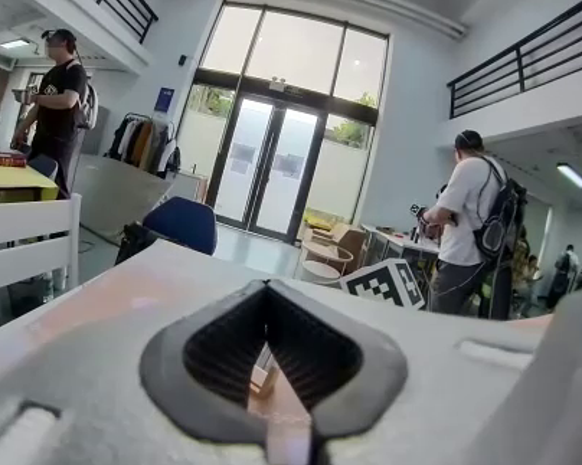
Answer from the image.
Query: At what distance from the camera does the spot at pixel (438, 172) appear? (in feet) Roughly is fine. Use a full sentence.
Result: In camera coordinates, the spot at pixel (438, 172) has a depth of 11 ft.
Query: camera to the spot at pixel (388, 197) distance pls
(in feet) Roughly is fine. Use a full sentence.
Result: The camera's distance to the spot at pixel (388, 197) comes out to 12 ft.
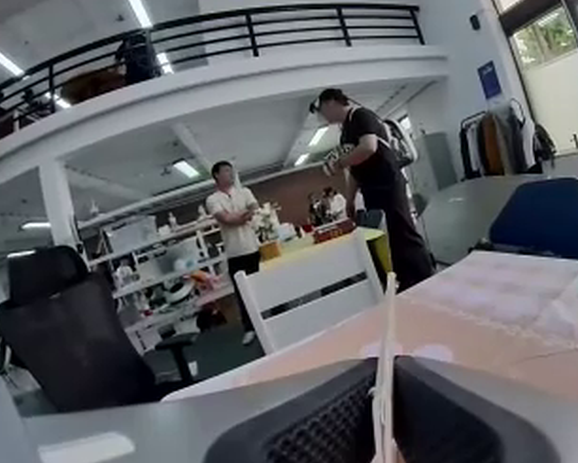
Query: At what distance from the camera does the spot at pixel (257, 80) appear? (in feet) Roughly is fine. Use a full sentence.
Result: In camera coordinates, the spot at pixel (257, 80) has a depth of 11 ft.
Query: camera to the spot at pixel (378, 233) distance pls
(in feet) Roughly is fine. Use a full sentence.
Result: The camera's distance to the spot at pixel (378, 233) comes out to 5 ft.
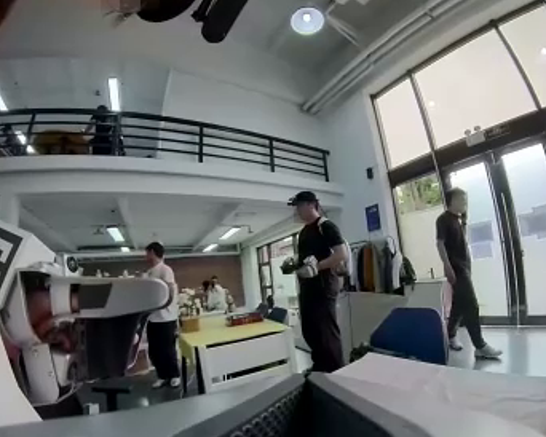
Query: At what distance from the camera does the spot at pixel (144, 220) appear? (in feet) Roughly is fine. Use a full sentence.
Result: In camera coordinates, the spot at pixel (144, 220) has a depth of 17 ft.
Query: camera to the spot at pixel (170, 74) distance pls
(in feet) Roughly is fine. Use a full sentence.
Result: The camera's distance to the spot at pixel (170, 74) comes out to 14 ft.
